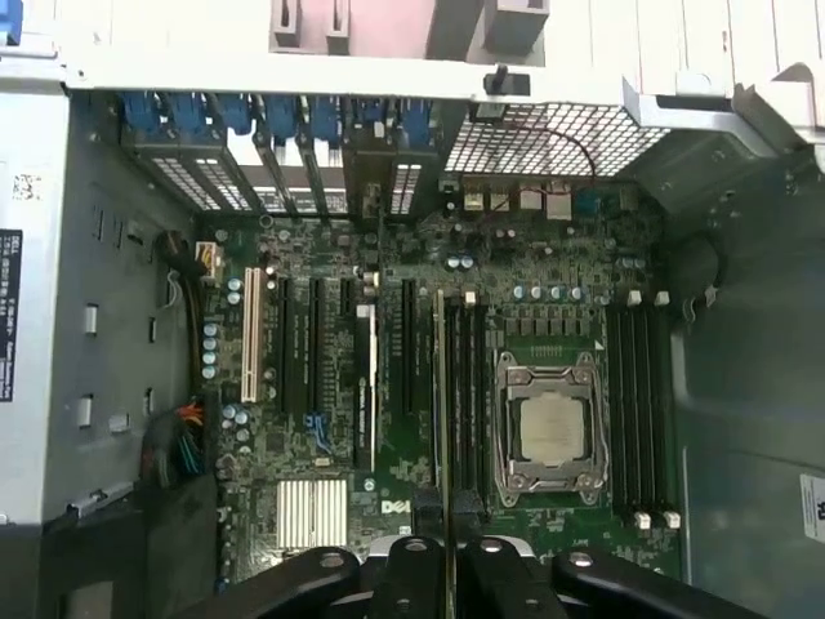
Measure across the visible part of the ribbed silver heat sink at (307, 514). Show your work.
Real size ≈ 4.3 cm
Edge pixels: (277, 514), (347, 514)
Apparent size = 347 - 277 = 70 px
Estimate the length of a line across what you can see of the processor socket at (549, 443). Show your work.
Real size ≈ 8.3 cm
Edge pixels: (548, 366), (551, 491)
Apparent size = √((551 - 548)² + (491 - 366)²) = 125 px
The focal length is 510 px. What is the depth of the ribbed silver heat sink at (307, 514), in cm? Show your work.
Distance = focal length · real size / apparent size = 510 · 4.3 / 70 = 31.3 cm
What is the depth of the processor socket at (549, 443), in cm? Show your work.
Distance = focal length · real size / apparent size = 510 · 8.3 / 125 = 33.9 cm
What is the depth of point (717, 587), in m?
0.316
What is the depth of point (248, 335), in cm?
32.2
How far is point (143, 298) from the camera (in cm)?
26.6
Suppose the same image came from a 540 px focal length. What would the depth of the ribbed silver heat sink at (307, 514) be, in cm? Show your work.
Distance = focal length · real size / apparent size = 540 · 4.3 / 70 = 33.2 cm
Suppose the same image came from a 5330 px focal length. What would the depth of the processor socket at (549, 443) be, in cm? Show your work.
Distance = focal length · real size / apparent size = 5330 · 8.3 / 125 = 353.9 cm
